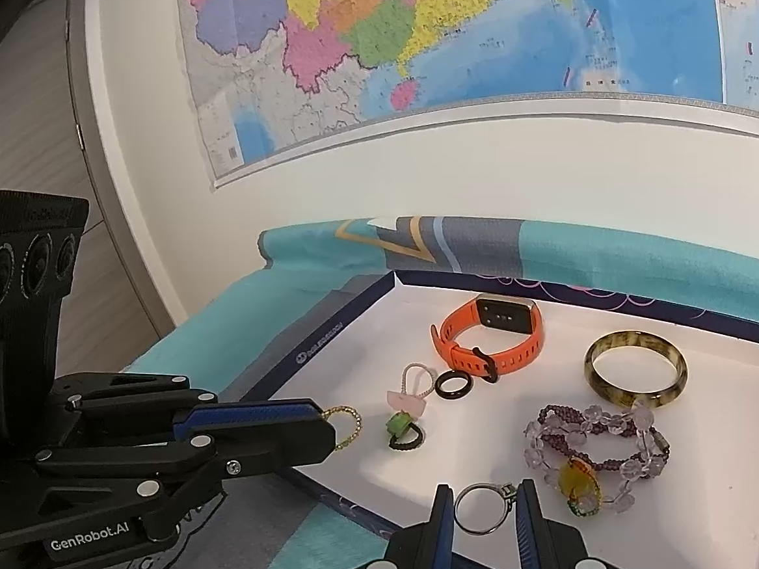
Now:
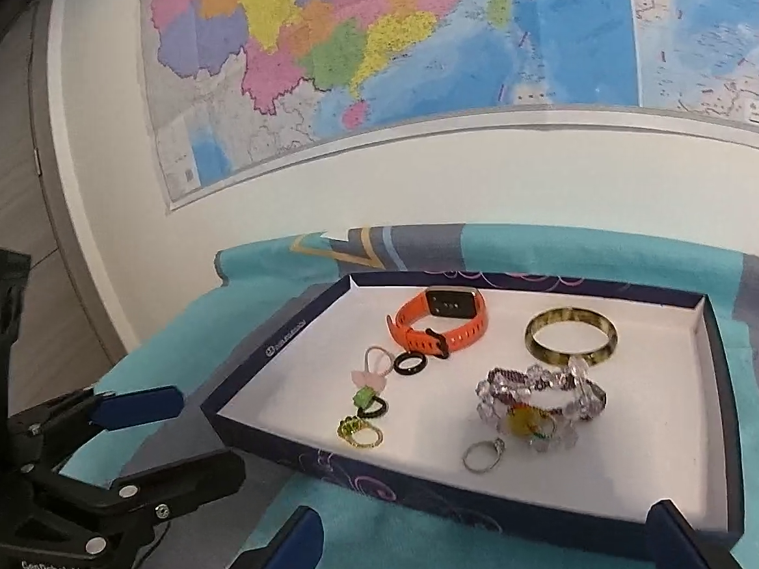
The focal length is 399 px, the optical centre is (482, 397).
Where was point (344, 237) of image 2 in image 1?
[392, 225]
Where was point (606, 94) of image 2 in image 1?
[686, 86]
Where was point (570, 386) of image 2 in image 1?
[631, 434]
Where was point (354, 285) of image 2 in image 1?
[398, 283]
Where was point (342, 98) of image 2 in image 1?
[389, 76]
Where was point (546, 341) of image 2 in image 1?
[608, 373]
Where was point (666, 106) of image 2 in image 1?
[752, 105]
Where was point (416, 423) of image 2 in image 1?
[455, 459]
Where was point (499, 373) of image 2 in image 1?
[552, 411]
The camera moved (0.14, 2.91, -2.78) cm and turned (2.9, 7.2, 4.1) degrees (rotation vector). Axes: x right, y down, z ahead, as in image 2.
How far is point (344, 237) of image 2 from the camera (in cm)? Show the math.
Match in image 1: (392, 225)
Lens distortion: too large to triangulate
Estimated depth ≈ 40.3 cm
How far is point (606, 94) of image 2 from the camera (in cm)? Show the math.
Match in image 1: (686, 86)
Lens distortion: too large to triangulate
Estimated depth ≈ 23.9 cm
